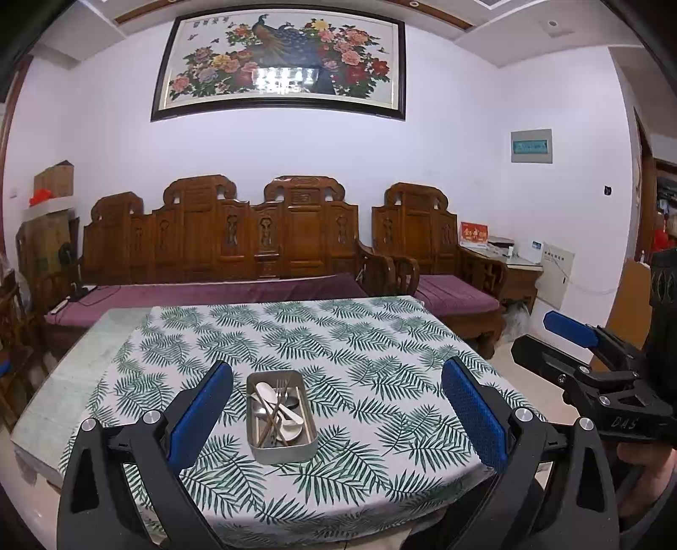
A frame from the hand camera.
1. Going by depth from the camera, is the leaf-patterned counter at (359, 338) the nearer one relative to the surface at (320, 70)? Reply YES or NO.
YES
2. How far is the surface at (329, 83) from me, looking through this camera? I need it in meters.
about 1.371 m
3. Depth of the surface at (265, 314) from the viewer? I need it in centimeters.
about 91.0 cm
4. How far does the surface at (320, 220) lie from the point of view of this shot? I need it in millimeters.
about 1645 mm
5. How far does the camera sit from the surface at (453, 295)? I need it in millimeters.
about 1395 mm
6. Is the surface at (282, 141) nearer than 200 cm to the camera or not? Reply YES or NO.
YES
